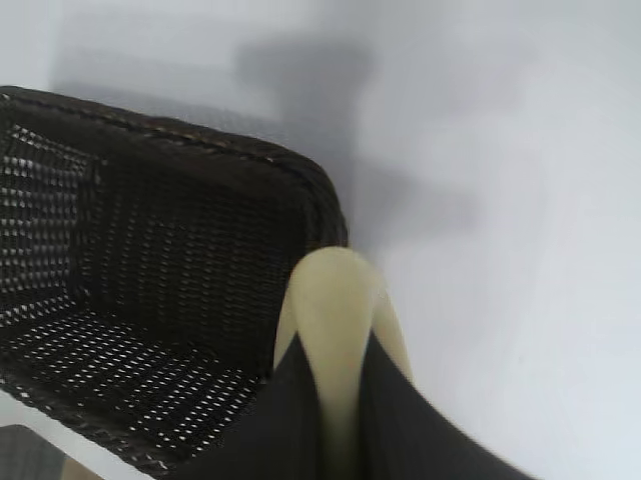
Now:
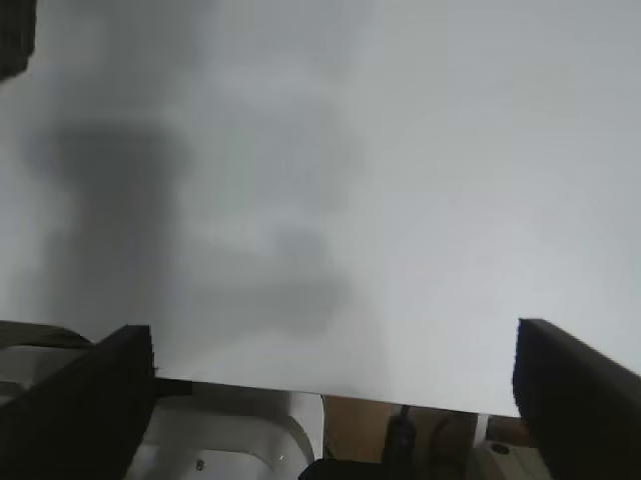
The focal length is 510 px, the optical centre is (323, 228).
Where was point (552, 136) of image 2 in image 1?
out of view
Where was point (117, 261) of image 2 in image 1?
out of view
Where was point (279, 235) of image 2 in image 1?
out of view
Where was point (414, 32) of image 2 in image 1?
out of view
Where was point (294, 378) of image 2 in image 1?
out of view
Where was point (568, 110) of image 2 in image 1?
out of view
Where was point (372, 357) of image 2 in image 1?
out of view
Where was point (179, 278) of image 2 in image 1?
out of view
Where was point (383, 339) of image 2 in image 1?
out of view
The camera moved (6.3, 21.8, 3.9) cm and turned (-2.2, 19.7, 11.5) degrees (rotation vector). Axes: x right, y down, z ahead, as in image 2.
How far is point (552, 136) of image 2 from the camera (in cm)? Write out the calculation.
In image 1: out of view, so can't triangulate
Depth ≈ 27.8 cm
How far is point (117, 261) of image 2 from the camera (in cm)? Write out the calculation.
In image 1: out of view, so can't triangulate
Depth ≈ 28.5 cm
